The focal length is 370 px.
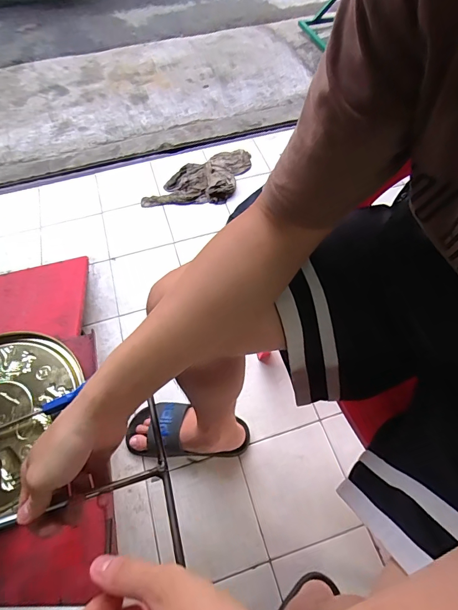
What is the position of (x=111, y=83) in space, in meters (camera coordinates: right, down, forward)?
(-0.568, -1.076, 1.654)

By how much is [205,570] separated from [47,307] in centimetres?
66.3

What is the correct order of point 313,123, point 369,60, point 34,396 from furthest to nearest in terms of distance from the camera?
point 34,396, point 313,123, point 369,60

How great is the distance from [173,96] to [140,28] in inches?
42.56

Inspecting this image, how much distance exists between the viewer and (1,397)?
0.562 metres

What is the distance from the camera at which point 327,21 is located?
1858 millimetres

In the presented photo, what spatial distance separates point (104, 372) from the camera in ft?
1.083

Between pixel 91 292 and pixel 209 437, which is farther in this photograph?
pixel 91 292

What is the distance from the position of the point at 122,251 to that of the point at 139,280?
0.402 feet

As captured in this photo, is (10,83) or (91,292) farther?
(10,83)

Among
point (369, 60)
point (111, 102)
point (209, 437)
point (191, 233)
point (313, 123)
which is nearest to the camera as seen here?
point (369, 60)

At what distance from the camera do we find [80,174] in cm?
128.4

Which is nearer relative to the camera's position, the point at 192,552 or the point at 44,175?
the point at 192,552

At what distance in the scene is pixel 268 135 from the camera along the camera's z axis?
134.6 cm

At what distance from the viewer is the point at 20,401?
1.839 feet

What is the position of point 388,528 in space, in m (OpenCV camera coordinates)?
(0.143, 0.199, 0.365)

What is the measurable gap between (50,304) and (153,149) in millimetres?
758

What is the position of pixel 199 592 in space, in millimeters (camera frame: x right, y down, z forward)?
(-18, 162, 229)

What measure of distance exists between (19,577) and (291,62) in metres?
2.021

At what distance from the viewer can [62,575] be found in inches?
18.35

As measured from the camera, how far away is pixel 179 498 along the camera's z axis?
79.3 cm

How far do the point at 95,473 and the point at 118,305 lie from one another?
2.202 ft

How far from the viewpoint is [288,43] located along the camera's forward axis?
5.958ft
